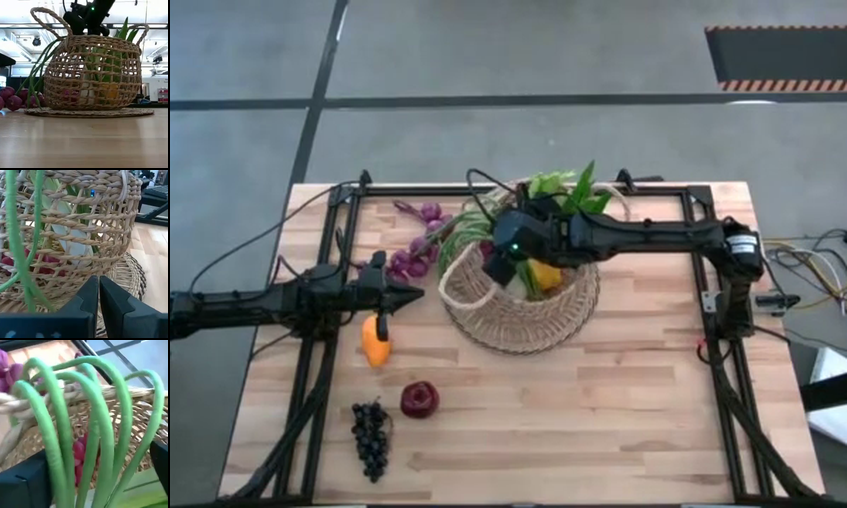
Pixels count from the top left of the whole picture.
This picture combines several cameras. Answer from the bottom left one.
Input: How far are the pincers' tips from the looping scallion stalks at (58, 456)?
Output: 0.046 metres
